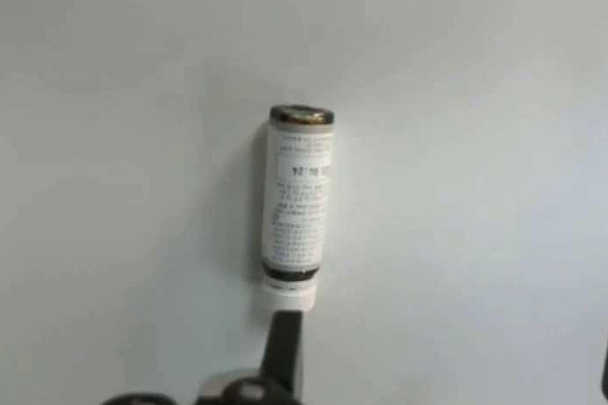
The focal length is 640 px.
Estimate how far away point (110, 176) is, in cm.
24.8
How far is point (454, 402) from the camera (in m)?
0.295
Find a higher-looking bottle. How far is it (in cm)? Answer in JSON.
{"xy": [300, 125], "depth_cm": 23.2}
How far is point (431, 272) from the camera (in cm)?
27.0
